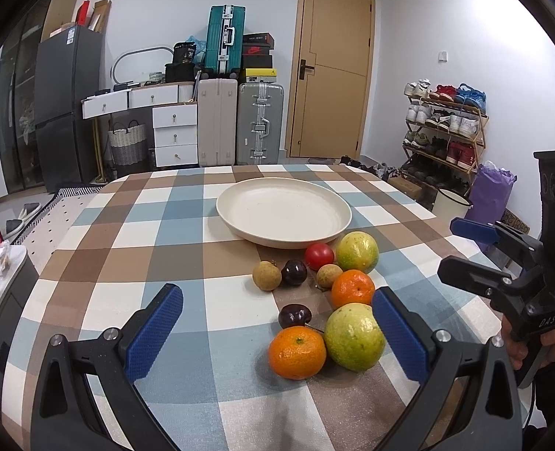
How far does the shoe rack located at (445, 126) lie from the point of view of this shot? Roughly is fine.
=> about 4 ft
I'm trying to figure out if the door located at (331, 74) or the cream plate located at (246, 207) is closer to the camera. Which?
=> the cream plate
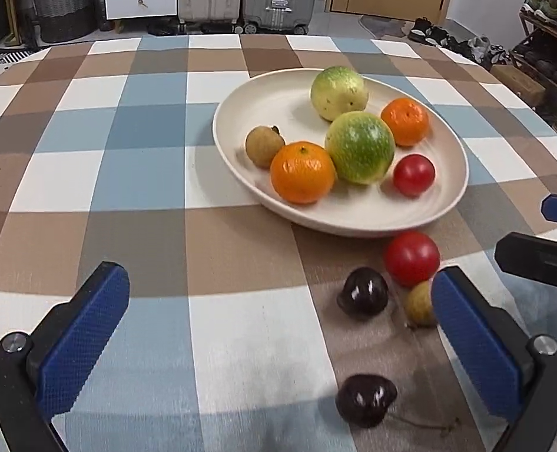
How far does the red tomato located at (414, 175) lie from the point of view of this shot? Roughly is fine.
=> about 1 ft
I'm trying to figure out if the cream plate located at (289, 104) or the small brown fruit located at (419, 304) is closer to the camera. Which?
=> the small brown fruit
